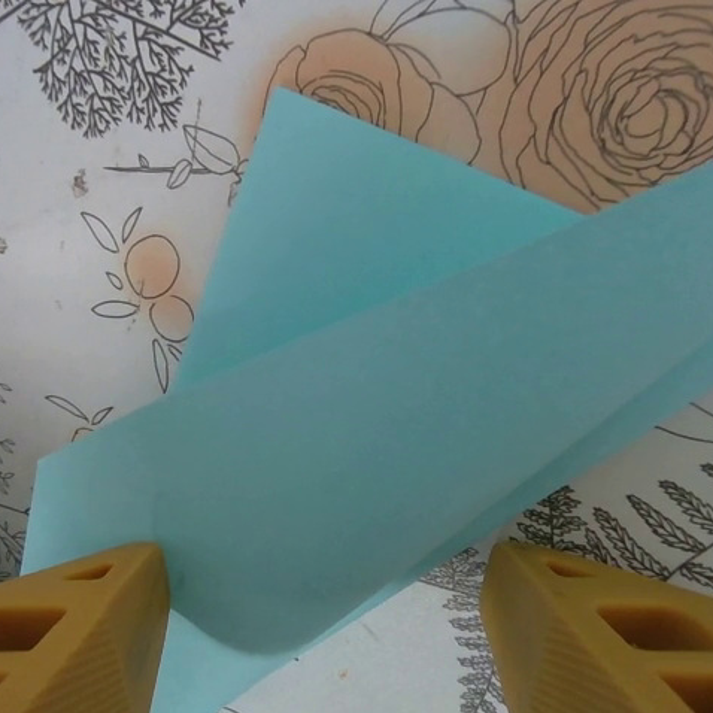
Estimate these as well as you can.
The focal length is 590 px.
How far from the camera would you say the paper at (390, 396) is?
[A] 1.2 inches
[B] 0.7 inches
[C] 3.2 inches
[D] 1.9 inches

C

For alignment with the paper at (390, 396), what lateral step should the arm take in inches?

right: 0.3 inches

